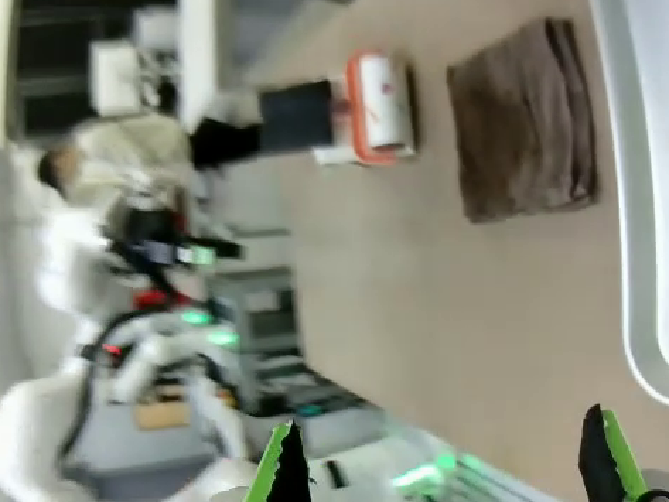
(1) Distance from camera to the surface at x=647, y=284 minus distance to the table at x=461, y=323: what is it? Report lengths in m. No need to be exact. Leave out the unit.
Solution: -0.2
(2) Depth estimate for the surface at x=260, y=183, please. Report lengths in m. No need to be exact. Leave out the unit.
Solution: 3.8
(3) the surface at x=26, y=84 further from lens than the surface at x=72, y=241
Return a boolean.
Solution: true
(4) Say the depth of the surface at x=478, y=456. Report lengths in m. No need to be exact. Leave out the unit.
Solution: 0.5
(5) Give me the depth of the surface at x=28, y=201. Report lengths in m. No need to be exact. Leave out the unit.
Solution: 5.0
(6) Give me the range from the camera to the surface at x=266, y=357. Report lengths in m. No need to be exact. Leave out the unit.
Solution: 2.3
